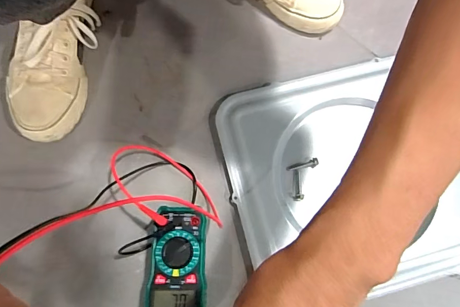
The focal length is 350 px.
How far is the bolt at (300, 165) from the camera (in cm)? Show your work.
Edge pixels: (287, 170), (318, 161)
Physical size ≈ 4.4 cm
Size in pixels = √((318 - 287)² + (170 - 161)²) = 32 px
Distance from the camera = focal length × physical size / size in pixels = 350 × 4.4 / 32 = 48.1 cm
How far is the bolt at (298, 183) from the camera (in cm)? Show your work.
Edge pixels: (296, 169), (298, 201)
Physical size ≈ 4.2 cm
Size in pixels = √((298 - 296)² + (201 - 169)²) = 32 px
Distance from the camera = focal length × physical size / size in pixels = 350 × 4.2 / 32 = 45.9 cm
